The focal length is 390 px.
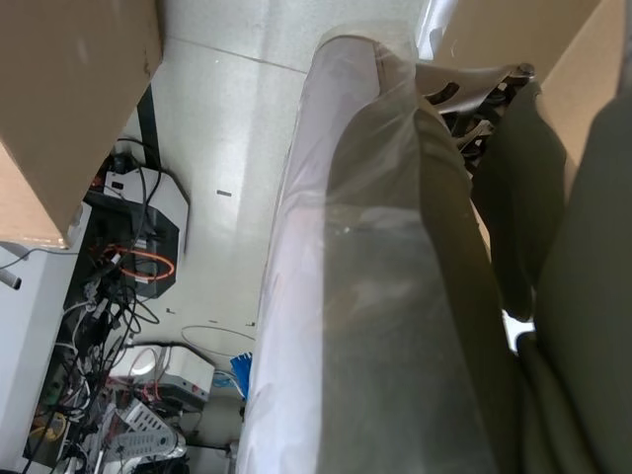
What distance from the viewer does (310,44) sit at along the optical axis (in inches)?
26.24

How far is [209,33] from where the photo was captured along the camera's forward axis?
675mm
